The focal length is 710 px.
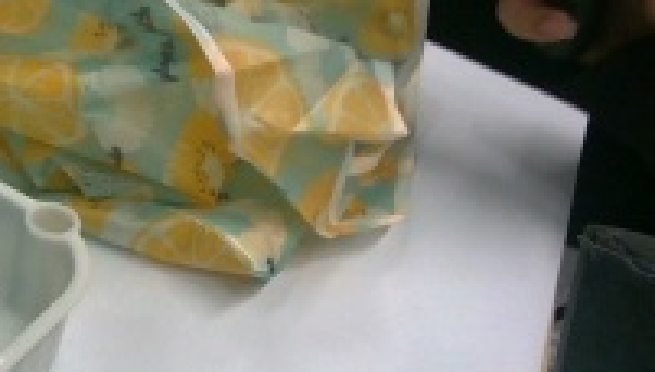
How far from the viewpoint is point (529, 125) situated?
0.476 metres

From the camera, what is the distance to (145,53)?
0.222 meters

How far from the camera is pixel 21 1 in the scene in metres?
0.215

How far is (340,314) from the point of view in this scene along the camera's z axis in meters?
0.272

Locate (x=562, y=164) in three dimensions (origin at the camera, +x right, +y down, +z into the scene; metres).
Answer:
(0.134, -0.011, 0.444)

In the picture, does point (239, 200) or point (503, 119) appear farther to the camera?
point (503, 119)

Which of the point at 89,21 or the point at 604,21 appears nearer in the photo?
the point at 89,21

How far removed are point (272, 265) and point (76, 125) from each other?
8.5cm

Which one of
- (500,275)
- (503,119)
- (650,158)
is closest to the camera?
(500,275)

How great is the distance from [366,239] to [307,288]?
0.165 ft

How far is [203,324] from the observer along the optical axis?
0.241m

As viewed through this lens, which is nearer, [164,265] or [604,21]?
[164,265]

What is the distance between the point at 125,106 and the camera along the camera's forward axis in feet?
0.728

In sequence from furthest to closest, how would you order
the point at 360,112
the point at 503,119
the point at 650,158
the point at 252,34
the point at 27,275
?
the point at 503,119 → the point at 650,158 → the point at 360,112 → the point at 252,34 → the point at 27,275

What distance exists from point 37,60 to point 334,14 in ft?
0.731

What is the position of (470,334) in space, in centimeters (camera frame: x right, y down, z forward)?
(5.5, 5.9, 29.0)

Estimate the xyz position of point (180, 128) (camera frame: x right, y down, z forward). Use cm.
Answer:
(-4.9, -1.9, 23.4)

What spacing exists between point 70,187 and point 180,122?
0.055m

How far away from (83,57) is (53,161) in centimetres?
4.2

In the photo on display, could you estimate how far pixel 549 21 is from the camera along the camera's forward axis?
31.2 cm

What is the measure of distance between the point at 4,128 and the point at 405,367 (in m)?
0.170

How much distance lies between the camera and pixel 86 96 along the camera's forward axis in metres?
0.215

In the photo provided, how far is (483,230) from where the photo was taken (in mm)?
357
